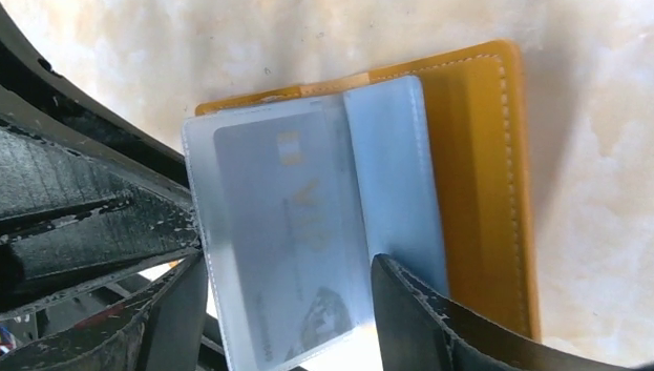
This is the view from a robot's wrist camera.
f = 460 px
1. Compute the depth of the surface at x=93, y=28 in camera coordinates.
24.0 cm or so.
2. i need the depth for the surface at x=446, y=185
Roughly 15.0 cm.
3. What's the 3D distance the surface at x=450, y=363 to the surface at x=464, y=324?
Somewhere around 1.6 cm.
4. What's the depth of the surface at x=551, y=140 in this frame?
14.4 cm or so.
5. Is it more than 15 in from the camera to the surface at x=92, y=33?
nope
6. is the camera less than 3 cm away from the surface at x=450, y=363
nope
